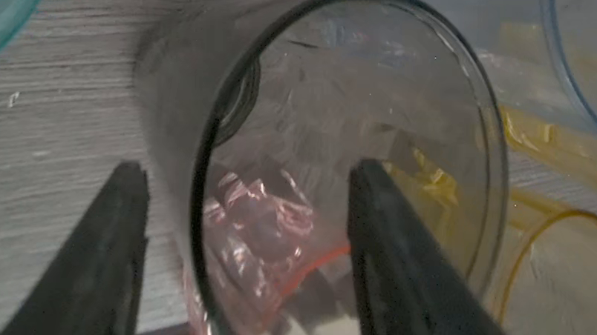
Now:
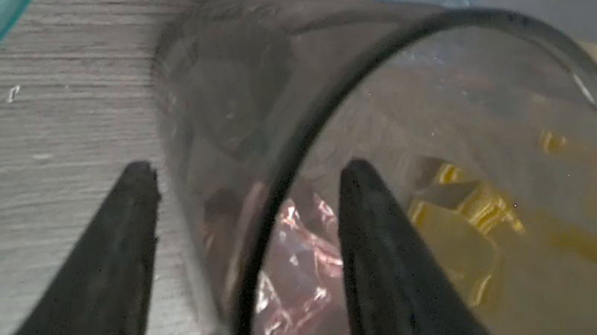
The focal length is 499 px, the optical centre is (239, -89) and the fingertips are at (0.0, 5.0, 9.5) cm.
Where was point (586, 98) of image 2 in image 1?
[448, 49]
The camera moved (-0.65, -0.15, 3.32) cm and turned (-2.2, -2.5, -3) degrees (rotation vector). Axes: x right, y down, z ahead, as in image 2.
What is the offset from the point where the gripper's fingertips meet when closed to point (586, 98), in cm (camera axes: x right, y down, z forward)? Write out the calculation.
Same point in image 1: (448, 49)
Lens distortion: small
Without the rotation = (448, 49) rotated by (2.2, 2.5, 3) degrees = (465, 42)
Parallax in x = 465 - 586 = -121 px
Pixels from centre = 465 - 239 = 226 px
Depth = (focal length * move right - pixels from centre * move ahead) / parallax = (499 * (-0.65) - 226 * 3.32) / (-121) = (-324.35 - 750.32) / (-121) = -1074.67 / (-121) = 8.9 cm
Right of the camera ≈ 6.1 cm
Down from the camera ≈ 3.1 cm
Offset = (right, down, depth) - fingertips = (6.1, 3.1, 8.9) - (0.0, 5.0, 9.5) = (6.1, -1.9, -0.6) cm
Would closing now pinch that exact spot? no
